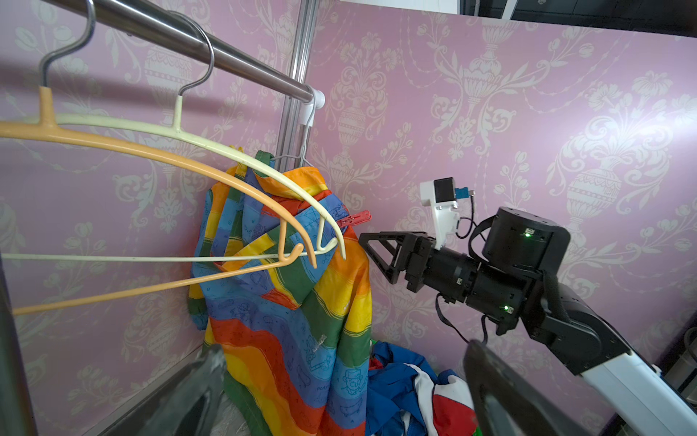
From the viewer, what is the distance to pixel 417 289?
313mm

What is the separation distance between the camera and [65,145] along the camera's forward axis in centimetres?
34.3

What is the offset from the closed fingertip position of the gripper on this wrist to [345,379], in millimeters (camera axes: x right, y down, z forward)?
(-2, 195, 291)

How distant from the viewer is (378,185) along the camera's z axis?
68.1cm

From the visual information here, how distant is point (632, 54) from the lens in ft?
1.460

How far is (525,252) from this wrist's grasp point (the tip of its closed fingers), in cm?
25.2

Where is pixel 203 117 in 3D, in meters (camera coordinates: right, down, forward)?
(-0.296, -0.187, 0.506)

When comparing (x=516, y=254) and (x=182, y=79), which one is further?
(x=182, y=79)

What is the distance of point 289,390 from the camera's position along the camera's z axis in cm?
44.3

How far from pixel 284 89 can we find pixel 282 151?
1.429ft

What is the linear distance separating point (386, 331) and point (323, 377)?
1.325 ft

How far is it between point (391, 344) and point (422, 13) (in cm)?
78.4

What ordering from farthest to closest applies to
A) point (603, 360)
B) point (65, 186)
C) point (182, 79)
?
point (182, 79)
point (65, 186)
point (603, 360)

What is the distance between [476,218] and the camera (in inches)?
23.60

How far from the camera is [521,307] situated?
0.281 meters

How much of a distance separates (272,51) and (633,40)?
725mm

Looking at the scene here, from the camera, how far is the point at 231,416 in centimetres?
57.9

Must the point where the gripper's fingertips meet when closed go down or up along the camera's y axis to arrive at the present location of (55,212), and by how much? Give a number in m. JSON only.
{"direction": "up", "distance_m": 0.053}

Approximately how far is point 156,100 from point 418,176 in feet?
1.850

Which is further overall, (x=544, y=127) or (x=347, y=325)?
(x=544, y=127)

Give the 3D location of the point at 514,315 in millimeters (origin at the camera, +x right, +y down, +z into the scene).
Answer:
(191, 107, 276)

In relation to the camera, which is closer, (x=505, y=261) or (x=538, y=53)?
(x=505, y=261)

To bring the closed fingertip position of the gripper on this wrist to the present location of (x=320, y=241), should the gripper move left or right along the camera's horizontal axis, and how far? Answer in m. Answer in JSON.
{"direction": "left", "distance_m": 0.038}

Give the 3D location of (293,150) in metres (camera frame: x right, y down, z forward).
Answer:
(-0.164, -0.185, 0.759)

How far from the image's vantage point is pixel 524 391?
0.068 metres

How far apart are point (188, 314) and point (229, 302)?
8.83 inches

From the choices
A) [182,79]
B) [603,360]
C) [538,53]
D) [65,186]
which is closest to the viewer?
[603,360]
